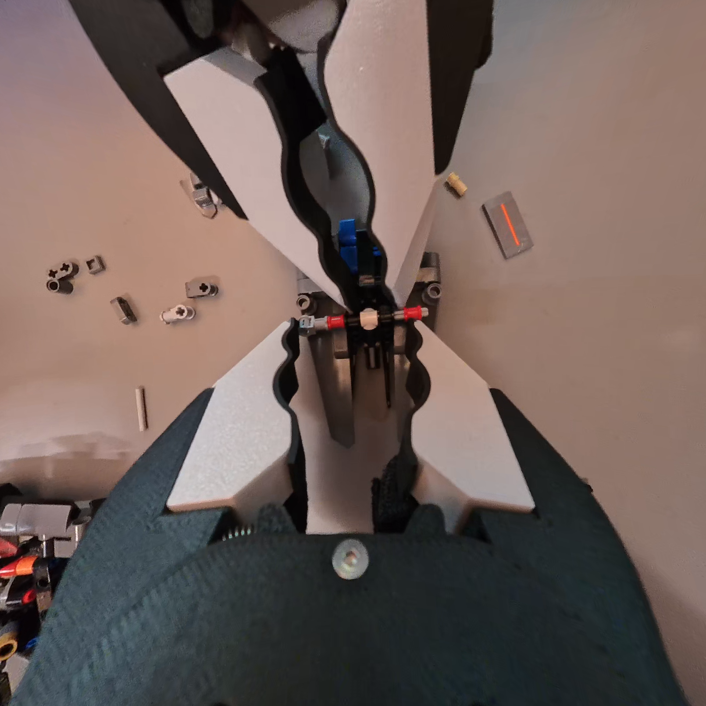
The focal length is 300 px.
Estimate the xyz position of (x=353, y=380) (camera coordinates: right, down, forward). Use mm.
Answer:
(0, 15, 164)

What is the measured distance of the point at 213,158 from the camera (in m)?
0.090

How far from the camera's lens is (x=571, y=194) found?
0.162 metres

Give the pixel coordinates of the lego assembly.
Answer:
(367, 336)

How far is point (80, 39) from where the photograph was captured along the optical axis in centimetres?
16.0

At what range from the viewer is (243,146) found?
8.6 centimetres

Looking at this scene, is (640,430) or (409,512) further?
(640,430)

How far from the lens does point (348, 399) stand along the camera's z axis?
15.7 centimetres

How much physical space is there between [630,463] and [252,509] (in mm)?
209

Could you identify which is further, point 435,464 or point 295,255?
point 295,255

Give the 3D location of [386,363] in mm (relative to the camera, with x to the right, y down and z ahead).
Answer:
(18, 6, 160)

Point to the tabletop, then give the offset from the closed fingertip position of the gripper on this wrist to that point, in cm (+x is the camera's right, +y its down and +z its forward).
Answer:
[592, 363], offset (13.4, 2.1, 1.5)

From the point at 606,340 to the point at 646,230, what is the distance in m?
0.063

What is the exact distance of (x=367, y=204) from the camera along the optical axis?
16.3cm

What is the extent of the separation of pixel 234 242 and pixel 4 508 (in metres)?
0.176

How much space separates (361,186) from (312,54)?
71 mm

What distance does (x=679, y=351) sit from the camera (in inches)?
6.51

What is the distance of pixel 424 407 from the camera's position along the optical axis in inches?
3.30

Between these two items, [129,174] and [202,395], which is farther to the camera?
[129,174]
